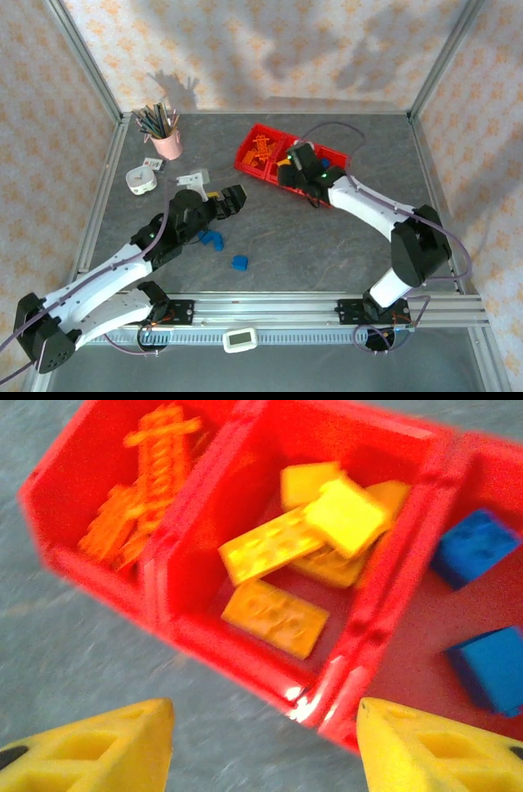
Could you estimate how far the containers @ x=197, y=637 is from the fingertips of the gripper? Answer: About 11.6 centimetres.
